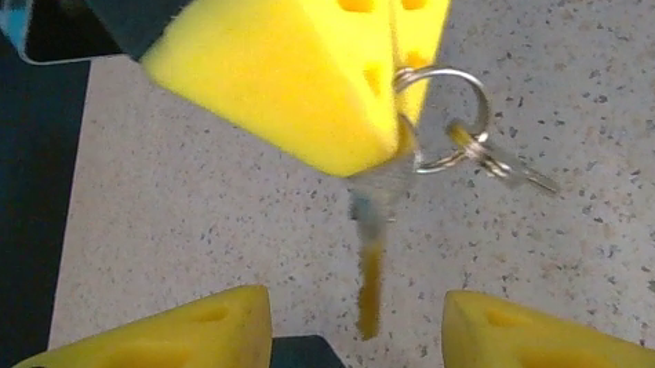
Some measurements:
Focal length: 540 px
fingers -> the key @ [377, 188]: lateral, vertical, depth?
Right: 0.4 centimeters, up: 2.2 centimeters and forward: 0.7 centimeters

